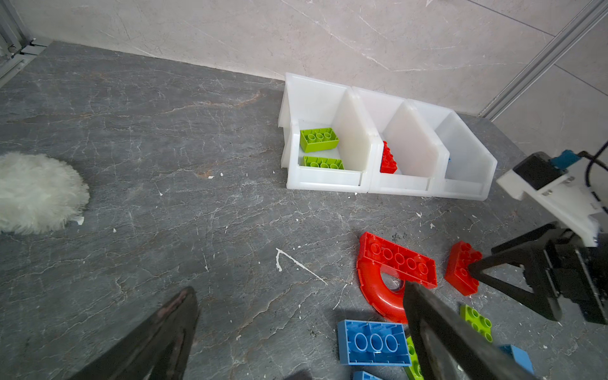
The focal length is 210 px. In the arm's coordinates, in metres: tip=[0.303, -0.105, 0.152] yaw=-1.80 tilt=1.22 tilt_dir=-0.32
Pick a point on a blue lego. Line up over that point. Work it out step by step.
Blue lego: pixel (372, 343)
Spot straight below the gripper: (264, 349)
Gap right in the image ~ 0.104 m
Gap up in the image ~ 0.005 m
Image right, in the arm's axes = (cos(yaw), sin(yaw)) = (cos(-1.80), sin(-1.80)) = (-0.227, -0.974)
Image up, in the arm's axes = (-sin(yaw), cos(yaw)) = (0.974, -0.227)
Move = gap right * image right + gap up * image up = 0.104 * (-0.227, -0.974) + 0.005 * (0.974, -0.227) = (-0.019, -0.102) m
Target = tip + move = (0.303, -0.105) + (-0.019, -0.102) = (0.284, -0.207) m
Length of the move = sqrt((-0.019)**2 + (-0.102)**2) = 0.104 m
Already lined up (within 0.02 m)? 0.104 >= 0.02, so no
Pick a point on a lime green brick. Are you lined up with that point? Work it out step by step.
Lime green brick: pixel (478, 321)
Spot straight below the gripper: (264, 349)
Gap right in the image ~ 0.252 m
Gap up in the image ~ 0.028 m
Image right, in the arm's axes = (cos(yaw), sin(yaw)) = (cos(-1.80), sin(-1.80)) = (-0.227, -0.974)
Image up, in the arm's axes = (-sin(yaw), cos(yaw)) = (0.974, -0.227)
Move = gap right * image right + gap up * image up = 0.252 * (-0.227, -0.974) + 0.028 * (0.974, -0.227) = (-0.030, -0.252) m
Target = tip + move = (0.303, -0.105) + (-0.030, -0.252) = (0.273, -0.357) m
Length of the move = sqrt((-0.030)**2 + (-0.252)**2) = 0.254 m
Lined up (within 0.02 m)? 0.254 >= 0.02, so no
